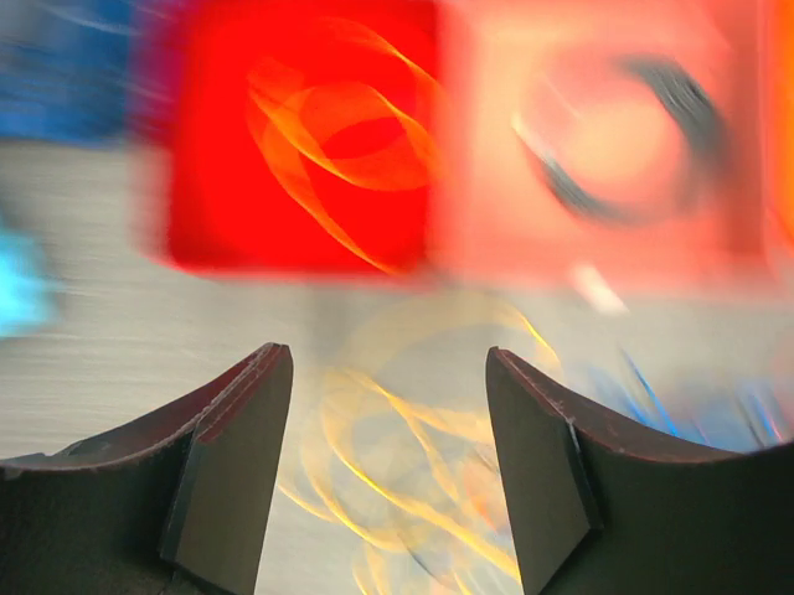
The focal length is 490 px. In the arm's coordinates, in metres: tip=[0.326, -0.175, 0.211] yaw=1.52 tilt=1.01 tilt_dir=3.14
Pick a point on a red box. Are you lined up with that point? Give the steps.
Red box: at (539, 87)
Where the gripper would land if it went straight down: (412, 361)
Offset right in the picture ≈ 0.091 m
Offset up in the picture ≈ 0.190 m
Picture right, in the arm's axes = (cos(yaw), sin(yaw)) = (cos(1.52), sin(1.52)) = (0.051, 0.999)
Picture up, in the arm's axes = (-sin(yaw), cos(yaw)) = (-0.999, 0.051)
Move = offset right * picture right + offset up * picture up = 0.091 * (0.051, 0.999) + 0.190 * (-0.999, 0.051) = (-0.185, 0.101) m
New position = tip + move = (0.326, -0.175) + (-0.185, 0.101) = (0.141, -0.074) m
Length of the move = sqrt((-0.185)^2 + 0.101^2) = 0.211 m
Lined up (within 0.02 m)? 0.211 >= 0.02, so no
